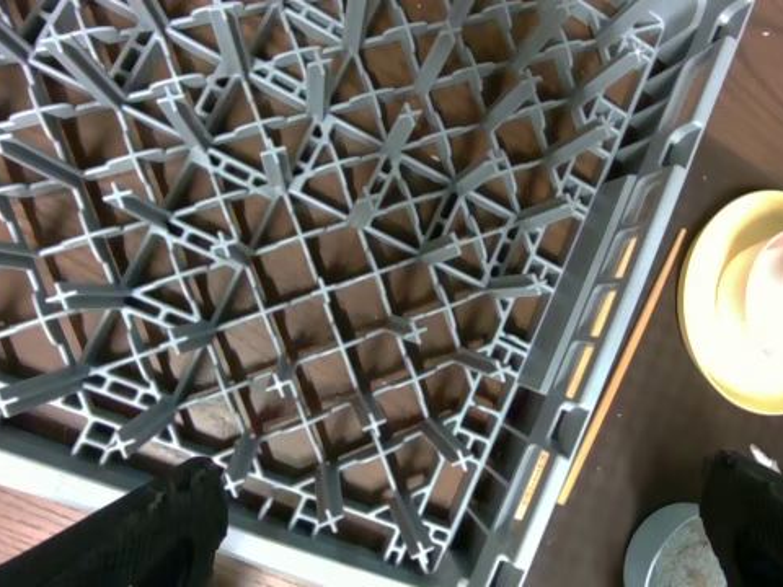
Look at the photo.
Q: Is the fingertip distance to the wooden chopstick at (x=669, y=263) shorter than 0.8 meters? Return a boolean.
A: true
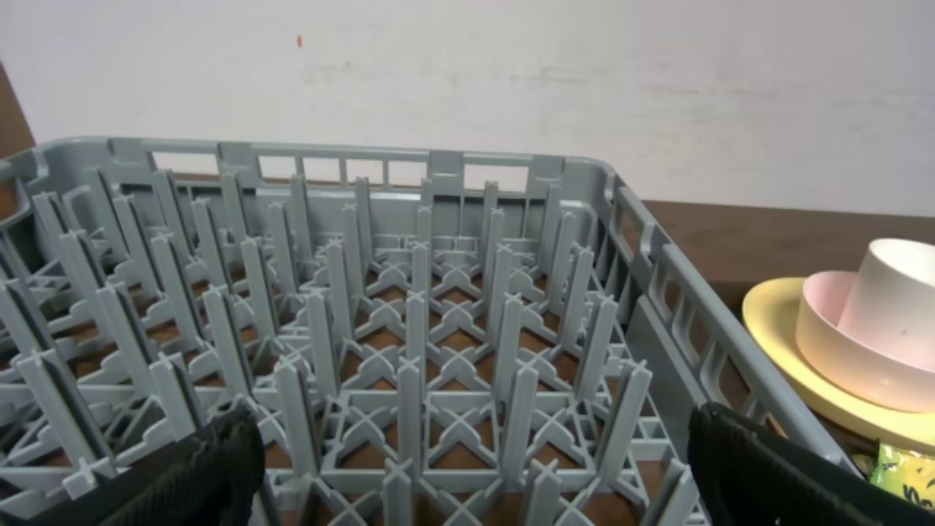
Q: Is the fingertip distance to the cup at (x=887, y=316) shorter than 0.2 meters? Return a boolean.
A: false
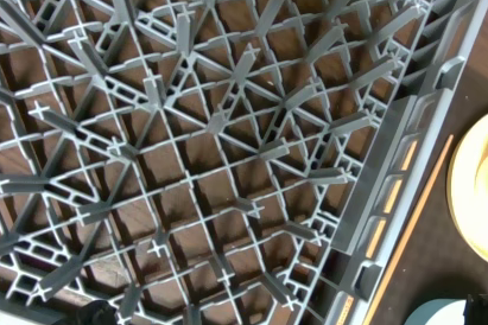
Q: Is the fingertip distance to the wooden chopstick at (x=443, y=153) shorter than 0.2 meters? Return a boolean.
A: false
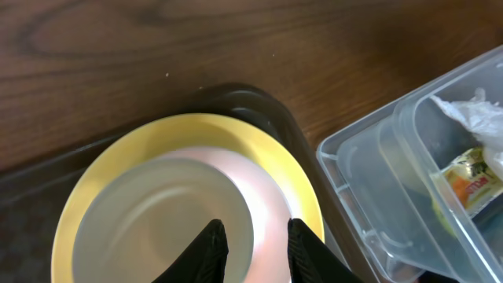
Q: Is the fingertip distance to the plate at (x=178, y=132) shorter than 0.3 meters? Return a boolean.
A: true
